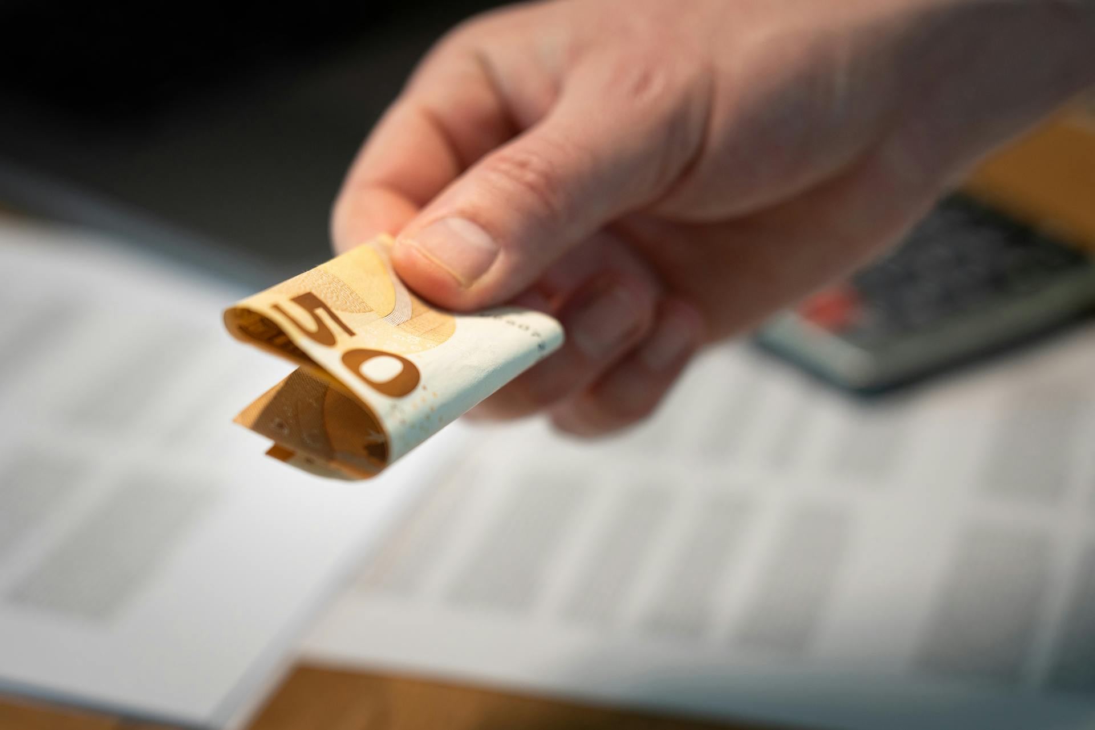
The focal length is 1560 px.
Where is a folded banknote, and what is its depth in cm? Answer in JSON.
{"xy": [376, 361], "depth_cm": 32.9}
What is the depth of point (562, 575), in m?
0.49
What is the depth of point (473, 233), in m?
0.37
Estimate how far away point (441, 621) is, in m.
0.47
